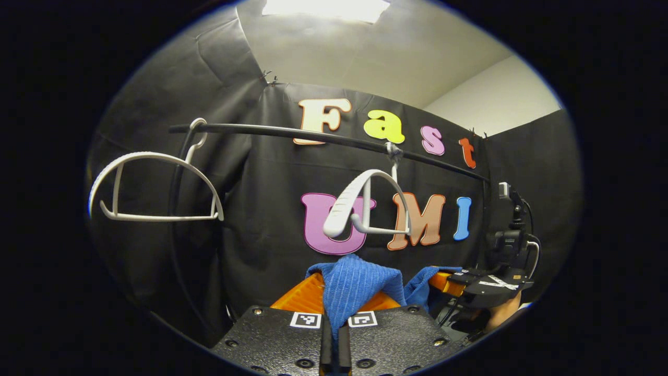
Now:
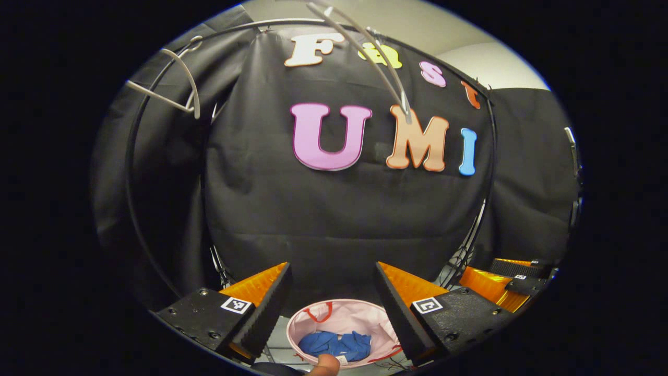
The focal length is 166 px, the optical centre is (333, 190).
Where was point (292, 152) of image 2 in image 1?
[303, 239]
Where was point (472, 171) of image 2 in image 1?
[465, 235]
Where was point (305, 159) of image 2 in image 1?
[315, 245]
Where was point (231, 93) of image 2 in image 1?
[243, 172]
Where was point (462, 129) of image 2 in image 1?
[458, 199]
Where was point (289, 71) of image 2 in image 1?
[298, 150]
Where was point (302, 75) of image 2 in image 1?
[311, 158]
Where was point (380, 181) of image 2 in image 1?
[382, 260]
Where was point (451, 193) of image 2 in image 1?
[447, 257]
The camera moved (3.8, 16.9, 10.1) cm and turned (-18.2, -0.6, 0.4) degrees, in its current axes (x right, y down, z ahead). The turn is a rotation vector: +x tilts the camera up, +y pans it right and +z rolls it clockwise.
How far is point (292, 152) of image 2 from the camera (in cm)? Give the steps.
Same point in image 1: (303, 239)
Lens distortion: too large to triangulate
Estimated depth: about 57.1 cm
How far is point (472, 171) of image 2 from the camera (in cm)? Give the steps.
Same point in image 1: (465, 235)
Lens distortion: too large to triangulate
Estimated depth: about 66.4 cm
